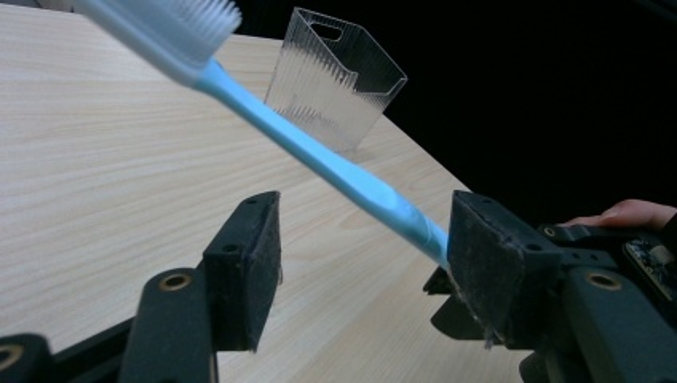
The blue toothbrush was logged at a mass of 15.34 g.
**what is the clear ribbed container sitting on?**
It's on the light wood-grain table.

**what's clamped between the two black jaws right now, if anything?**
Nothing, the jaws are open

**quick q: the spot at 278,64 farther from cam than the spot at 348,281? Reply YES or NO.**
YES

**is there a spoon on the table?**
No, there's no spoon in view.

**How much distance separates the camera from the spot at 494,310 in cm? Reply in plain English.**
That's 7.7 centimetres.

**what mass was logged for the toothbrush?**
15.34 g

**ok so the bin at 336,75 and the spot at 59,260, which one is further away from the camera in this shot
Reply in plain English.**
Looks like the bin at 336,75.

